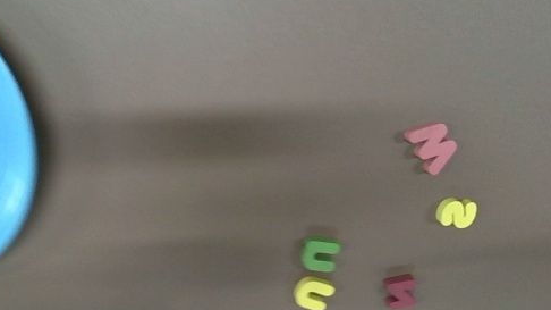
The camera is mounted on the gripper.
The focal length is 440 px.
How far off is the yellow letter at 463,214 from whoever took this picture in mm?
305
